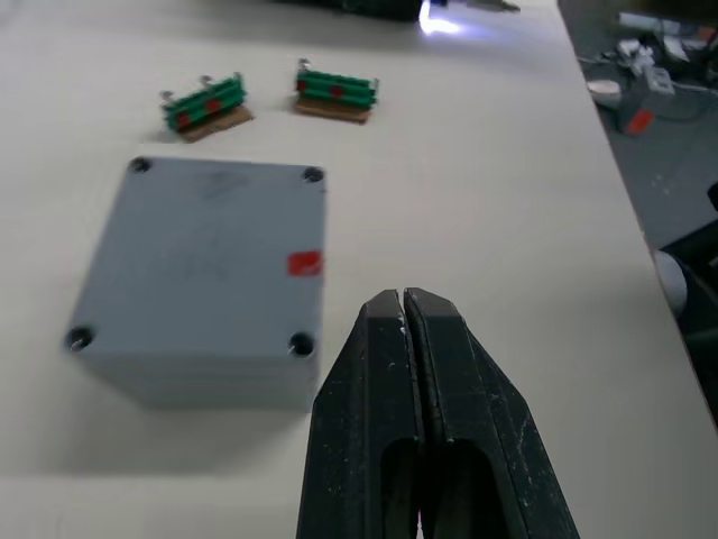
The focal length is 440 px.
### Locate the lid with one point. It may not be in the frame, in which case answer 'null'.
(209, 254)

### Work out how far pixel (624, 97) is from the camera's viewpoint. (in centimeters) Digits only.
124.2

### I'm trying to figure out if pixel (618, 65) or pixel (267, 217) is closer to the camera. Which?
pixel (267, 217)

